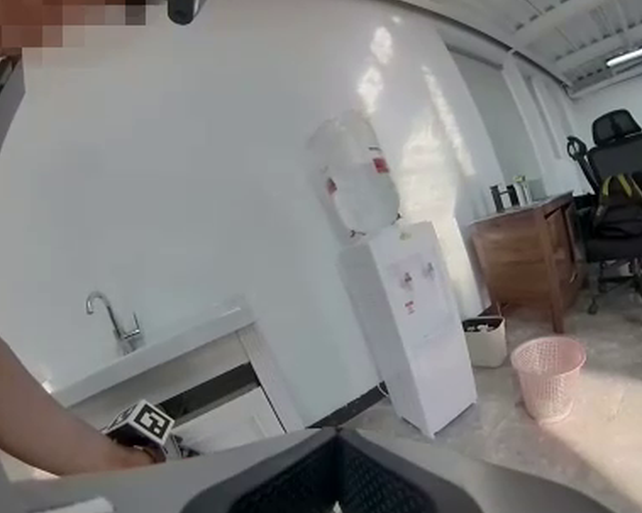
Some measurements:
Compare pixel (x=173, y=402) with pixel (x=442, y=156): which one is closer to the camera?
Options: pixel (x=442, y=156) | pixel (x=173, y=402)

pixel (x=173, y=402)

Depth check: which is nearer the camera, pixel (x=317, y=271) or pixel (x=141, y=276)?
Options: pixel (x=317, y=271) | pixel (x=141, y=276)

pixel (x=141, y=276)

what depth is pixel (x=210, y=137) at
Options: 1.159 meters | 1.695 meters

1.159 meters

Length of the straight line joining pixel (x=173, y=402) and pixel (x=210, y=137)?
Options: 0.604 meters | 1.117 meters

1.117 meters

